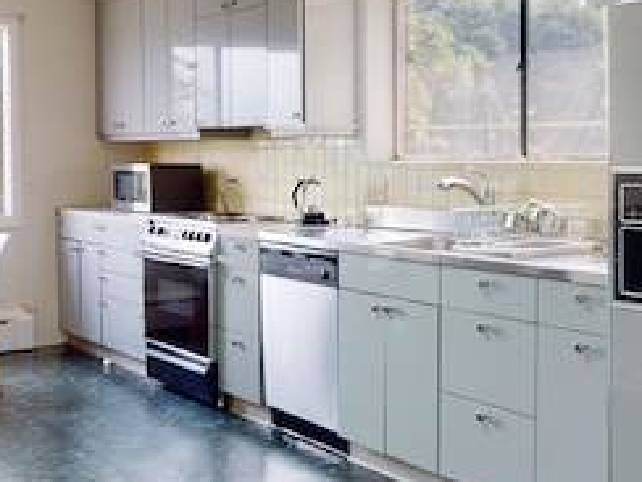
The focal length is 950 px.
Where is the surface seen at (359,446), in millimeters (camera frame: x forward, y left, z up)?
(3799, -158, -803)

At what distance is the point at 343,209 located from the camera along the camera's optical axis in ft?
15.7

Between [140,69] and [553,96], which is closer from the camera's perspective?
[553,96]

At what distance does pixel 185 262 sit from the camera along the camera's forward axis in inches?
190

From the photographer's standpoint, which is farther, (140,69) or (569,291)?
(140,69)

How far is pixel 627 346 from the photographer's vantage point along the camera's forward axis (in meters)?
2.44

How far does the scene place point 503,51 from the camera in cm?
395

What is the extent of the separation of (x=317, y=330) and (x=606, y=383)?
5.00 ft

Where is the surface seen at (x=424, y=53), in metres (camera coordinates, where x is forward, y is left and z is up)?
(4.41, -0.49, 0.88)

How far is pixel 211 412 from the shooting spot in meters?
4.69

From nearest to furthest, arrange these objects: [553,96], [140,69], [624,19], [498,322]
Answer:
[624,19] < [498,322] < [553,96] < [140,69]

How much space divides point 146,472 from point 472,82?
2.09 metres

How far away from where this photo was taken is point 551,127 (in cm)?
375

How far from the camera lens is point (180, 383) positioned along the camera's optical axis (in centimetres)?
494

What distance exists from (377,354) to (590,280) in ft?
3.66

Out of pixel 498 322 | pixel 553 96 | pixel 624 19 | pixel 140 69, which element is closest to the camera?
pixel 624 19

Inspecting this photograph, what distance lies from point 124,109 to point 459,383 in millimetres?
3685

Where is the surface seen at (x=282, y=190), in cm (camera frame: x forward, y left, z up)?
(526, 20, 28)

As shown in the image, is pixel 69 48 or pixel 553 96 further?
pixel 69 48

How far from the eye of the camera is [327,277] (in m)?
3.86

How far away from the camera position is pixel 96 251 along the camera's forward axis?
19.3ft

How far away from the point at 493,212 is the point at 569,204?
0.31 metres

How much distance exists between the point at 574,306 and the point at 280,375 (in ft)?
5.74
